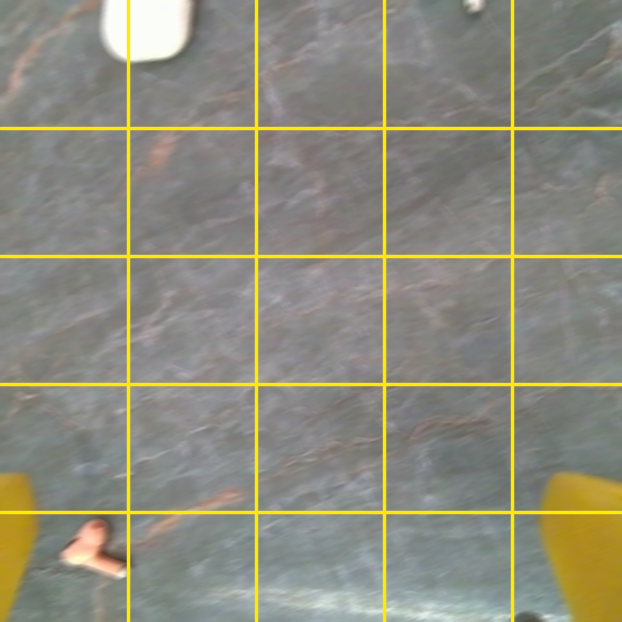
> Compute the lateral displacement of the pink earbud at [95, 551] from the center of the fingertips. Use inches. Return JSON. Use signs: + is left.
{"left_in": 3.6}
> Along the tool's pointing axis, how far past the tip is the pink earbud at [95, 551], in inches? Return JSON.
{"estimate_in": 3.9}
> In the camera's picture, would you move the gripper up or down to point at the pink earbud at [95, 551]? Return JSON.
{"estimate": "down"}
